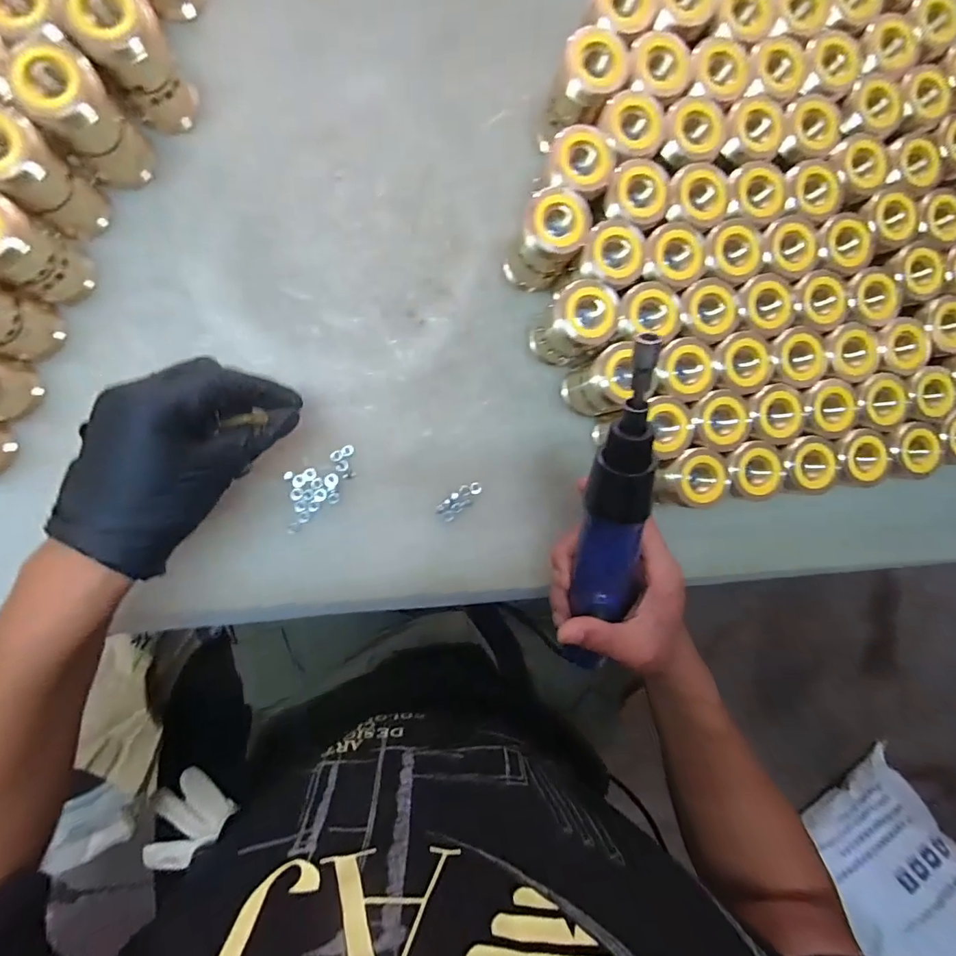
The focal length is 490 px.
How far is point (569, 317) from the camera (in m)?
0.316
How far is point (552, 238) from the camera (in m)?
0.311
